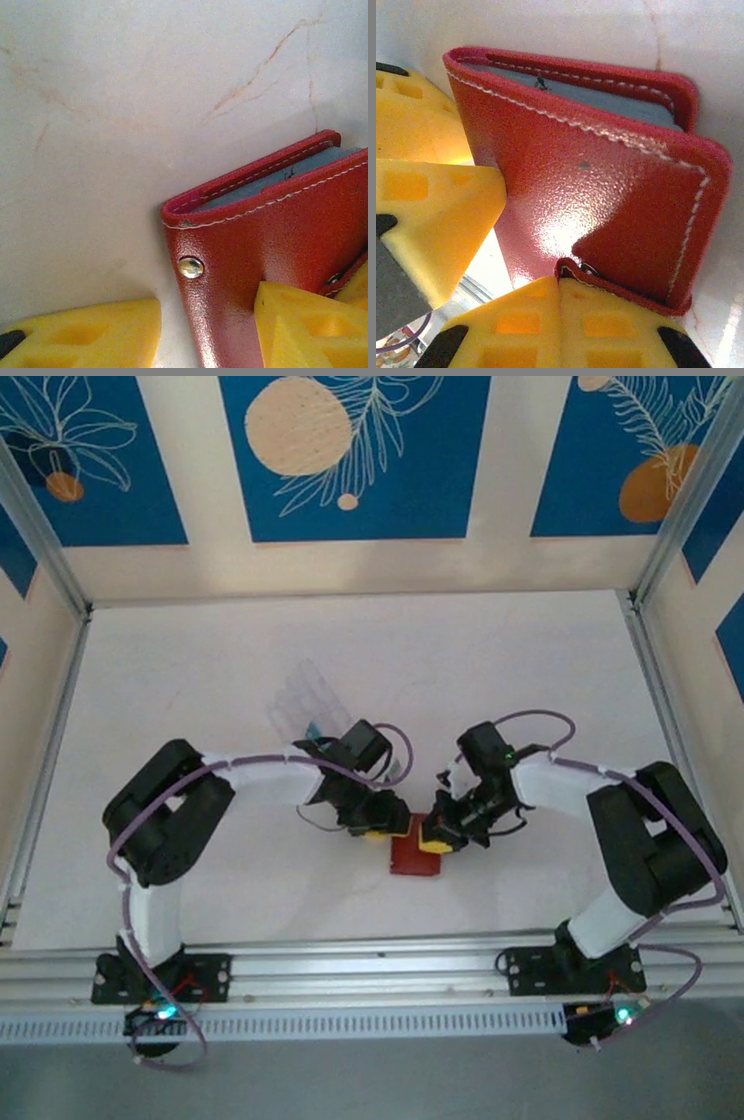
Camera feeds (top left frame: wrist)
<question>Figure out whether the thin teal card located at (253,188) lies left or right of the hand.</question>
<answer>Right, that's it.</answer>
